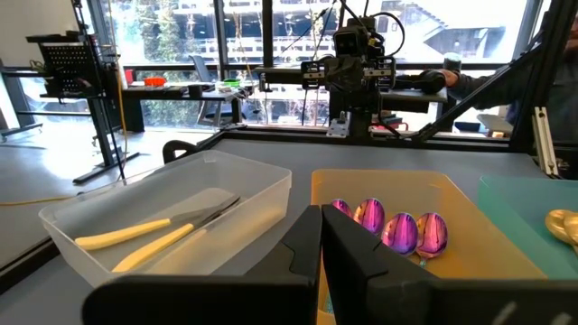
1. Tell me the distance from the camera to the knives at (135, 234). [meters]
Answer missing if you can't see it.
0.38 meters
